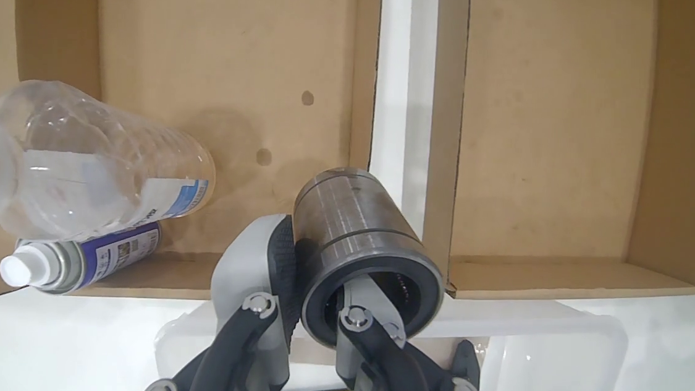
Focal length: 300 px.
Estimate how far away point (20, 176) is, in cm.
8.9
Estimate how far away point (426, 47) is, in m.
0.226
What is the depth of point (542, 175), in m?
0.245
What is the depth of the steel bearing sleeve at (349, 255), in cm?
12.2
